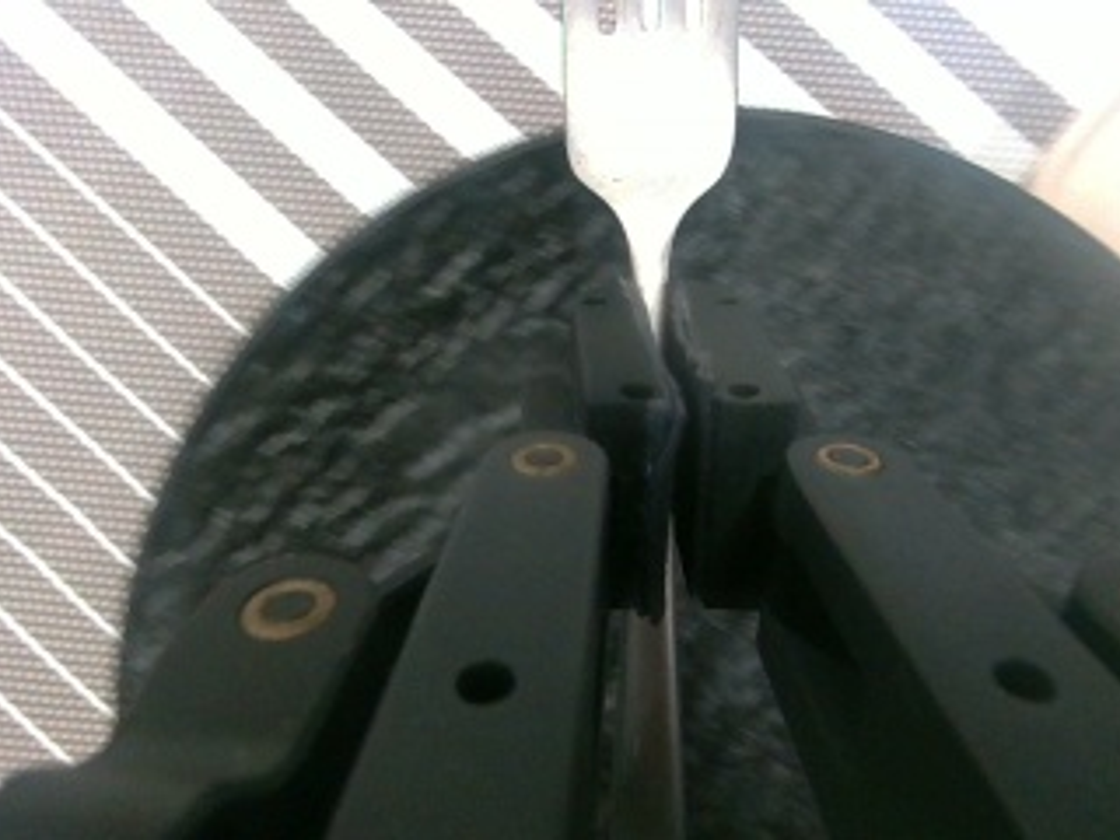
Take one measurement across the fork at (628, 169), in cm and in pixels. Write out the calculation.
Real size ≈ 2.3 cm
Endpoints: (575, 169), (722, 169)
Size in the image = 722 - 575 = 147 px
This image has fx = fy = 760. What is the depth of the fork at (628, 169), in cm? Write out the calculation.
Distance = focal length · real size / size in the image = 760 · 2.3 / 147 = 11.9 cm
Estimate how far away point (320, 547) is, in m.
0.139
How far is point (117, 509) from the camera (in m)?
0.157
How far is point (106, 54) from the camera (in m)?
0.160
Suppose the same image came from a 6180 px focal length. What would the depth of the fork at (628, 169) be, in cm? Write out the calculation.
Distance = focal length · real size / size in the image = 6180 · 2.3 / 147 = 96.7 cm
